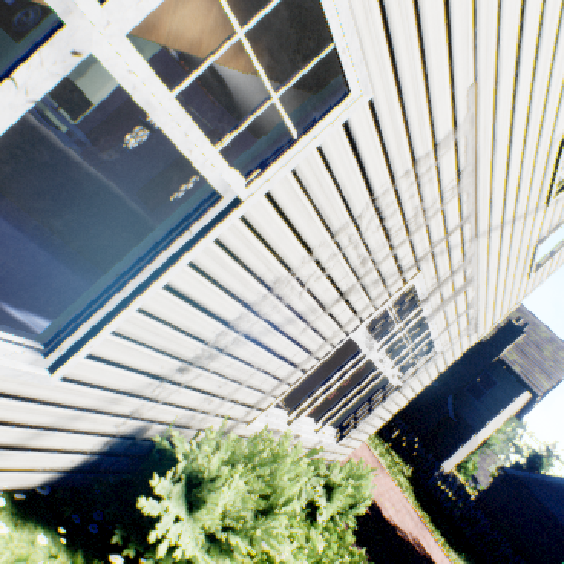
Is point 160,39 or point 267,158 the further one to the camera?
point 267,158

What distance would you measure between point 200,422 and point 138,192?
8473mm

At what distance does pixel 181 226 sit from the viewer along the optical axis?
241cm

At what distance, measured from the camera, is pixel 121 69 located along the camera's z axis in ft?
5.75

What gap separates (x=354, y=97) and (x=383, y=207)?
948mm

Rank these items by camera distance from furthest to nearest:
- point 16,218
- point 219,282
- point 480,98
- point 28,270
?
point 16,218, point 28,270, point 480,98, point 219,282

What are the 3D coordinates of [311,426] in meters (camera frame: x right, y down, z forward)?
(0.44, 2.05, 6.69)

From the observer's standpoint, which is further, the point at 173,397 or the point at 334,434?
the point at 334,434

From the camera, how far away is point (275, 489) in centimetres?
414

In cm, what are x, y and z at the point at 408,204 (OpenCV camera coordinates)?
(87, -51, 332)

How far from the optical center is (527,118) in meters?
3.50

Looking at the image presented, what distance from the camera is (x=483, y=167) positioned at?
3605 mm

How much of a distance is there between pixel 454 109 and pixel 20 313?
3928mm

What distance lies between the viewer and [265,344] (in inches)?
137

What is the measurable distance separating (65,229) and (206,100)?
6.15 m

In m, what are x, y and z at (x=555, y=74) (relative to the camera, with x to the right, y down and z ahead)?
(1.87, -1.40, 3.30)

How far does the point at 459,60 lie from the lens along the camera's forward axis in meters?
2.62

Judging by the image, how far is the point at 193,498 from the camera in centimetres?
326

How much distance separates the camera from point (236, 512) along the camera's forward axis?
3.55m

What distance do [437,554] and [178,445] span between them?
1450cm

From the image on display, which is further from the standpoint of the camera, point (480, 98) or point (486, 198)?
point (486, 198)

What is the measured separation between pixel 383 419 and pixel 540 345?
22.7 m

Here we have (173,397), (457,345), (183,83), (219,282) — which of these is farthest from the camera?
(457,345)
